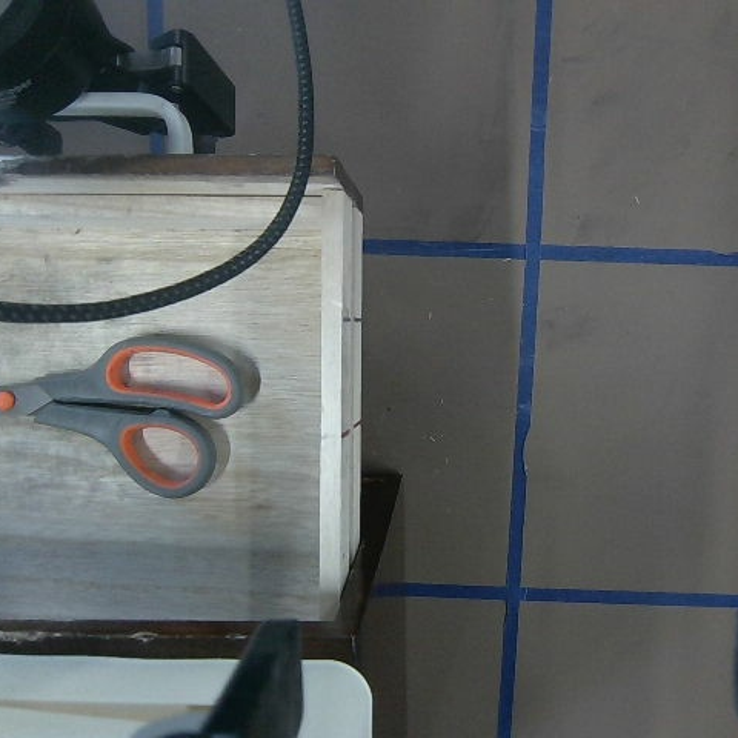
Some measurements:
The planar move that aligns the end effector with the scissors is 19.4 cm to the left and 2.1 cm up.
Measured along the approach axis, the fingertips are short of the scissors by 19.7 cm.
